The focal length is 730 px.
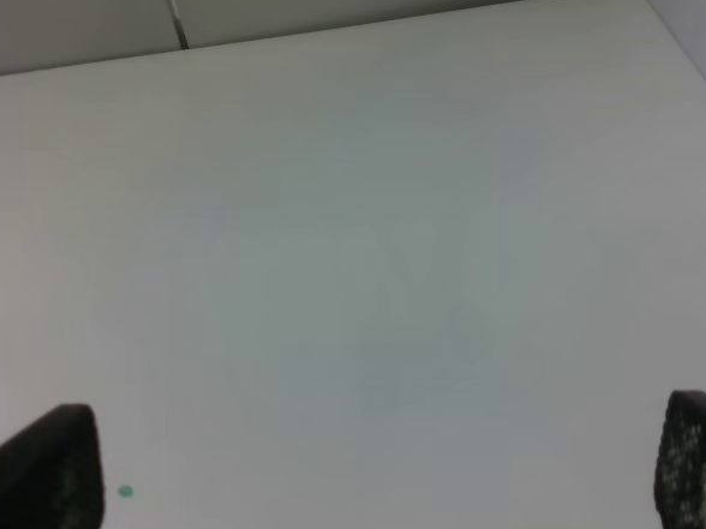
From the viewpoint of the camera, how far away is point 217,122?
585 millimetres

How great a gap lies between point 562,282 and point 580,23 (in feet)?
0.950

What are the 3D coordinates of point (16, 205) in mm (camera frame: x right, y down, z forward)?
(-245, -43, 538)

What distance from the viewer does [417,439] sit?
400mm

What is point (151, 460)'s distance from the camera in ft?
1.323

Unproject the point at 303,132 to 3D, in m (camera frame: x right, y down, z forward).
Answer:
(-0.039, -0.103, 0.571)

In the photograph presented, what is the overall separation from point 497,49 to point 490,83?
46mm

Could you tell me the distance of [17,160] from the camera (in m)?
0.571

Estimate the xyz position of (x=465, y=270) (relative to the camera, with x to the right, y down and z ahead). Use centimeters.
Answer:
(7.3, 0.4, 47.2)

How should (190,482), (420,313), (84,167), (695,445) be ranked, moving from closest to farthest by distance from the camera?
(695,445), (190,482), (420,313), (84,167)

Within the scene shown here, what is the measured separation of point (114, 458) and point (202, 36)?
0.401m

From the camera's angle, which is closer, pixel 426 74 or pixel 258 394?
pixel 258 394

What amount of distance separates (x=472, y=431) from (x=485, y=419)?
0.035ft

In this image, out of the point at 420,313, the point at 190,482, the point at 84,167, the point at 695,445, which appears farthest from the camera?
the point at 84,167

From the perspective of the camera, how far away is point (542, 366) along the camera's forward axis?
1.390 ft

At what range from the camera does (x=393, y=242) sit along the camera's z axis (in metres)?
0.491

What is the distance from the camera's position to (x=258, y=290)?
47.3cm

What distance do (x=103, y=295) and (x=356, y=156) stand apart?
20.5 centimetres

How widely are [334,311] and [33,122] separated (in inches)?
12.59

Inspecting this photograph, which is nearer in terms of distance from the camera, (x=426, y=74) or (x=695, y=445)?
(x=695, y=445)

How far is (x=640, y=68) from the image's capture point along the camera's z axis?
0.592 metres

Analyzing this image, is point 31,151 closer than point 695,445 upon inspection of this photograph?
No

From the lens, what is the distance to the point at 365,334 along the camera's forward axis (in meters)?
0.446
